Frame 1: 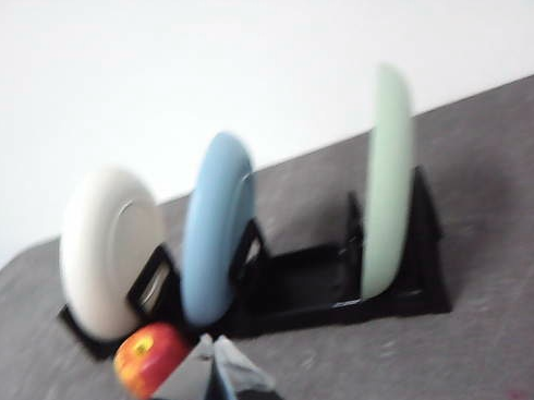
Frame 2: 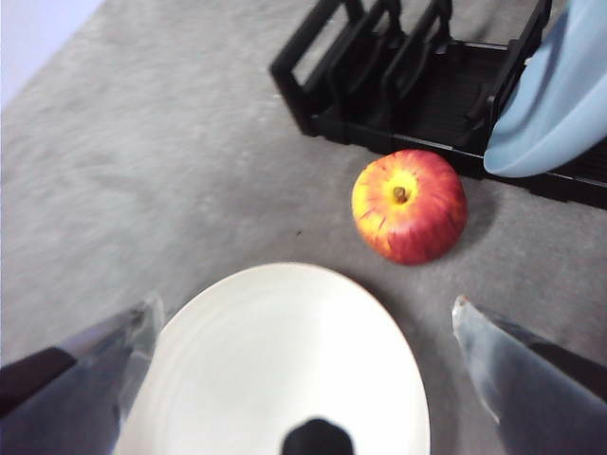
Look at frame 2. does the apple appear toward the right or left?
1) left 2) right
2
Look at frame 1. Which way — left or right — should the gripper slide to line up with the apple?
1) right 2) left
2
